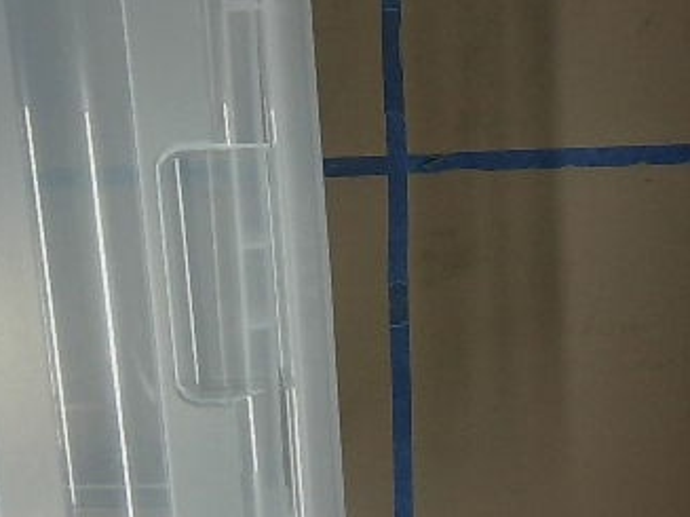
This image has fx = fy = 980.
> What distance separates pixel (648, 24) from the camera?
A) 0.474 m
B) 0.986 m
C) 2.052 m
A) 0.474 m
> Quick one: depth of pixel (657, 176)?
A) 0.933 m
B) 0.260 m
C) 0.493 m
C) 0.493 m
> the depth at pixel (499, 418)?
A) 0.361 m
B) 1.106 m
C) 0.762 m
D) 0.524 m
D) 0.524 m
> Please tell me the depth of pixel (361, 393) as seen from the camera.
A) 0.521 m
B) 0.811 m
A) 0.521 m
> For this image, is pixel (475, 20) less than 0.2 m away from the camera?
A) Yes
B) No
B) No
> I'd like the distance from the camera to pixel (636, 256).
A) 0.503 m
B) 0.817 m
A) 0.503 m
